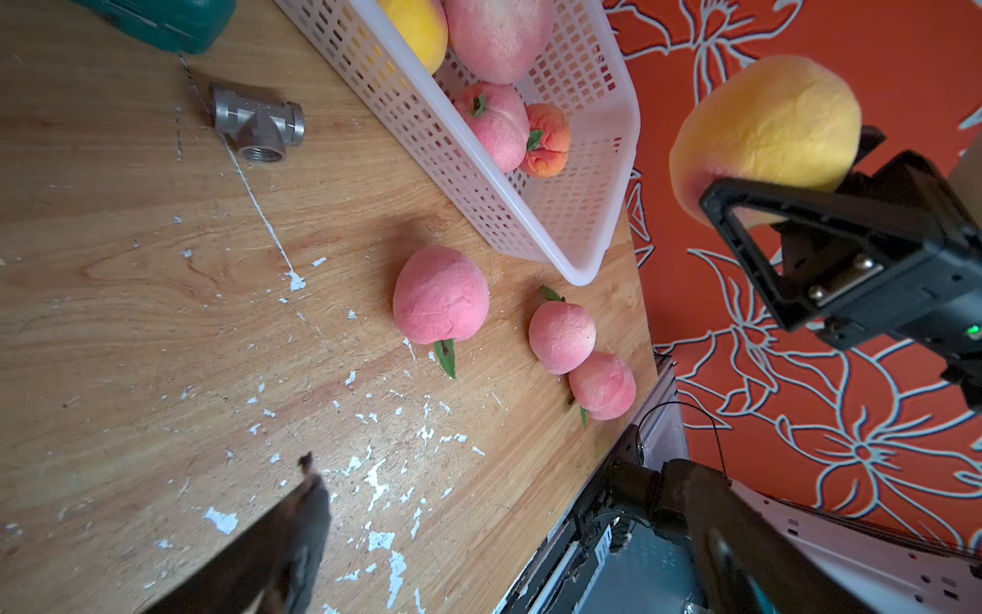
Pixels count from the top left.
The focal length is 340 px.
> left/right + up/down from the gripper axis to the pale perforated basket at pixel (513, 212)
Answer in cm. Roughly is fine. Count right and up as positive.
(1, 3)
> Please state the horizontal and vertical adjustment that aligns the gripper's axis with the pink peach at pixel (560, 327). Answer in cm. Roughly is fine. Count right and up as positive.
(7, -10)
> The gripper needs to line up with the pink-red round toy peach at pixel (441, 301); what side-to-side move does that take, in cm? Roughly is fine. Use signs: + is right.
-4
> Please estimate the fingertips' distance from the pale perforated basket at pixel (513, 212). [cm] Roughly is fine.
19
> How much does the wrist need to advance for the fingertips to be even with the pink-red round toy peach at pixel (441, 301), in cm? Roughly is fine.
16
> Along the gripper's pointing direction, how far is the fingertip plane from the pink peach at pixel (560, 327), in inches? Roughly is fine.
10
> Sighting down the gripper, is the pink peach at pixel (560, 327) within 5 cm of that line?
no
